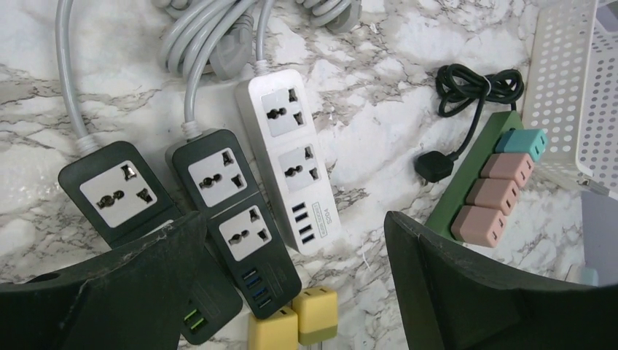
**What lateral offset separates the teal plug seen at (520, 141) from the gripper's fingertips? (Unit: inches) Digits only. Count right as positive.**
10.8

**Along the gripper's pointing direction, how far is the fingertip plane from the teal plug seen at (520, 141)? (Unit: inches) Digits only.**
8.2

